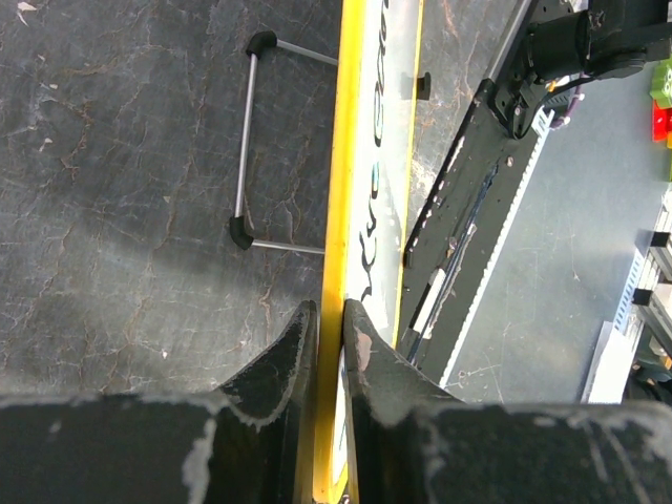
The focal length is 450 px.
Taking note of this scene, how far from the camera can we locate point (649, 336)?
2.712 feet

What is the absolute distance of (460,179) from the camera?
47.7 centimetres

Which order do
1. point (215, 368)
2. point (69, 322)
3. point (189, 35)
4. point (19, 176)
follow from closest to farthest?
point (19, 176)
point (69, 322)
point (189, 35)
point (215, 368)

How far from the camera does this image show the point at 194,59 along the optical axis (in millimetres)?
307

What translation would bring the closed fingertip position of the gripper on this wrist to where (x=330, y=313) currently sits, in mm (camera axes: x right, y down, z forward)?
(0, -2, -23)

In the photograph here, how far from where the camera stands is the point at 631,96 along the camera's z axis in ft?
2.30

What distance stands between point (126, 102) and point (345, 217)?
222 millimetres

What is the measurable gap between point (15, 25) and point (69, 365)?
0.20 metres

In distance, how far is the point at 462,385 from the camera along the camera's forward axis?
0.51 metres

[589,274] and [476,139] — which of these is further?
[589,274]

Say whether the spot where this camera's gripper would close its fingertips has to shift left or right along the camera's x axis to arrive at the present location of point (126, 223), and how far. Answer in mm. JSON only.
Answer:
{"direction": "left", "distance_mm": 132}

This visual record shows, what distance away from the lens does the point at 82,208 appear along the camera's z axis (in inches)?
10.83

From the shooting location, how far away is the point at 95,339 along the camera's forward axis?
0.936 feet

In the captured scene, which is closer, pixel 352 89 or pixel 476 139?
pixel 352 89

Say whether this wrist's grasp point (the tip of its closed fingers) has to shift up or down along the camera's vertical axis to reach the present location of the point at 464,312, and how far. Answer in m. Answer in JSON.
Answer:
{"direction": "down", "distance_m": 0.047}

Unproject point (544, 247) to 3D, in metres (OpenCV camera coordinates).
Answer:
(0.269, -0.006, 0.584)

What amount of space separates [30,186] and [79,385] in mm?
125

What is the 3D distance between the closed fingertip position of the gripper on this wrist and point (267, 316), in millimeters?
215

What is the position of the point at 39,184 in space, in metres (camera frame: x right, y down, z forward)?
(-0.172, -0.039, 0.261)

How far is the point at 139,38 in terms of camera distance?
0.29m

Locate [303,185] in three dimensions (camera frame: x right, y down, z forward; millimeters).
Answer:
(-26, -54, 366)

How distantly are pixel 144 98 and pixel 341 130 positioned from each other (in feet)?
0.70

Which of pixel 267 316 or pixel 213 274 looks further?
pixel 267 316

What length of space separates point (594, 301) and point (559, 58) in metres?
0.38

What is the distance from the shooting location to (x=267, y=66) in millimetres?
338

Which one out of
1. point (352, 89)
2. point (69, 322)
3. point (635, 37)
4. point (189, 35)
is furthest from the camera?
point (635, 37)

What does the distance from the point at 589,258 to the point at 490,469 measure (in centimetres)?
72.4
